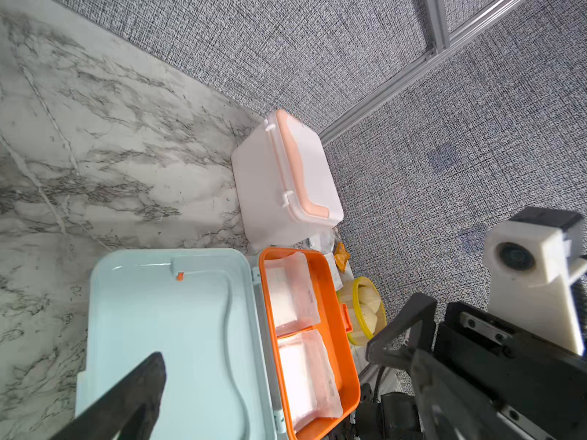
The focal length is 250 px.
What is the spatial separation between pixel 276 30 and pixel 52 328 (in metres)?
0.63

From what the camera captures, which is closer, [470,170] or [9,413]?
[9,413]

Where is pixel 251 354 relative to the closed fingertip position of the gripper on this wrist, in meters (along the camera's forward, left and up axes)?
(0.174, 0.043, -0.088)

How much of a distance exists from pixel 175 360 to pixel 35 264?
0.17m

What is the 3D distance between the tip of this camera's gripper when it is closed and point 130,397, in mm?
51

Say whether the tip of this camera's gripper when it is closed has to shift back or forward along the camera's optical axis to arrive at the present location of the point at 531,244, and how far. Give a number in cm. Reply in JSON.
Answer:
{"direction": "forward", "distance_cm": 5.5}

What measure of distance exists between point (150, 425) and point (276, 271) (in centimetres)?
27.2

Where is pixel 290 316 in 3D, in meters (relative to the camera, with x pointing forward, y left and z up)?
(0.340, 0.006, -0.126)

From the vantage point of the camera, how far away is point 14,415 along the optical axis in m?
0.19

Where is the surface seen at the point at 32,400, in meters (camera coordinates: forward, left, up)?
(0.205, 0.232, -0.150)

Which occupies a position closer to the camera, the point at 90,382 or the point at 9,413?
the point at 90,382

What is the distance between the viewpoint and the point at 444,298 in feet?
2.37

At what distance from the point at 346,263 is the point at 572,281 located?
64.5 cm

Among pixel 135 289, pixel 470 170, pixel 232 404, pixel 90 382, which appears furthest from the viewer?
pixel 470 170

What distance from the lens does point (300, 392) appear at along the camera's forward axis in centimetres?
31.4

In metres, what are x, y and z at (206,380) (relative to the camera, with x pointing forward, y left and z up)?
(0.231, 0.085, -0.145)

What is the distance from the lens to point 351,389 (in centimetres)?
37.5

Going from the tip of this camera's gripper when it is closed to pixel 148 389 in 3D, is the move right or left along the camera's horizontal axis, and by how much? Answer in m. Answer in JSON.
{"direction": "left", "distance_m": 0.045}

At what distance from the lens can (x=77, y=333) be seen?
0.795 ft

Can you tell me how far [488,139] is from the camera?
68.2 centimetres

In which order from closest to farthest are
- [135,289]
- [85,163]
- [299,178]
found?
1. [135,289]
2. [85,163]
3. [299,178]

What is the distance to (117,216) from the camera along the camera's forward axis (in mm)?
312

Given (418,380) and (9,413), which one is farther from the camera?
(9,413)

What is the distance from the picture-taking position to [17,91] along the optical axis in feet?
0.91

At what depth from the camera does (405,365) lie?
0.673ft

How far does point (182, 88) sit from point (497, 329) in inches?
23.14

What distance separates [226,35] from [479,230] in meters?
0.77
